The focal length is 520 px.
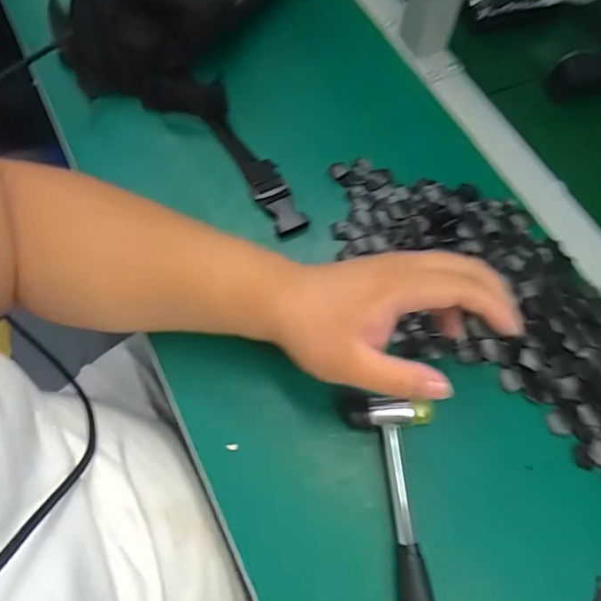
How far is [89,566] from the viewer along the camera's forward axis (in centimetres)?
28.7

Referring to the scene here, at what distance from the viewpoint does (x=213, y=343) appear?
393mm

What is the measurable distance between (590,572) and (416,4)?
1.603 ft

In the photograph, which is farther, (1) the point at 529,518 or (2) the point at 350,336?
(1) the point at 529,518

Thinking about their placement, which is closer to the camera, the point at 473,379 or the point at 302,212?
the point at 473,379

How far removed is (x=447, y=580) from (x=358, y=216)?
0.284 m

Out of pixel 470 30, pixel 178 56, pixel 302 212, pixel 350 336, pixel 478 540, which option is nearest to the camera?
pixel 350 336

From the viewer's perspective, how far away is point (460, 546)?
0.363 metres

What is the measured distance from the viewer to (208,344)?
39.5 cm

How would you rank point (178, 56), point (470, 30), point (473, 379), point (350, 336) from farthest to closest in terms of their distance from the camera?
point (470, 30)
point (178, 56)
point (473, 379)
point (350, 336)

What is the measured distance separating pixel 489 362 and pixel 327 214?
18.2 centimetres

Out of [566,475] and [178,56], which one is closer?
[566,475]

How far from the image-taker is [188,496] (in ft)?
1.272

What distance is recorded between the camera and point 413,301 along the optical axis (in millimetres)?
300

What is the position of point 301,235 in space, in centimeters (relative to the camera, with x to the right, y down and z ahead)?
(0.2, -5.6, 44.3)

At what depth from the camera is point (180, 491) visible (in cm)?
38.3

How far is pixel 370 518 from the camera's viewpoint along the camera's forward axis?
363 mm

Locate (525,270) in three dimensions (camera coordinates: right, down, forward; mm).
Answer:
(187, -25, 425)

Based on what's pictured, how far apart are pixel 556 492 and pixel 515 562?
5.7cm

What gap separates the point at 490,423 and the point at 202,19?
435 mm

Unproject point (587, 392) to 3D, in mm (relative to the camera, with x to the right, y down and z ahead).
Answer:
(215, 68, 386)

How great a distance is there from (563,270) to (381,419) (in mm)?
204

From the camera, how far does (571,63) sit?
1.565 ft
